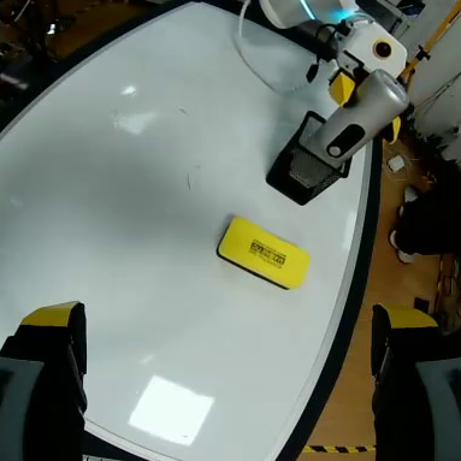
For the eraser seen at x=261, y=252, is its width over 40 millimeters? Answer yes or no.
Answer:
yes
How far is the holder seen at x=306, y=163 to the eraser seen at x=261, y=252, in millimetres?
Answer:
120 millimeters
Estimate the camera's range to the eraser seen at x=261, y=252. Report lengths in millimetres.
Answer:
293 millimeters
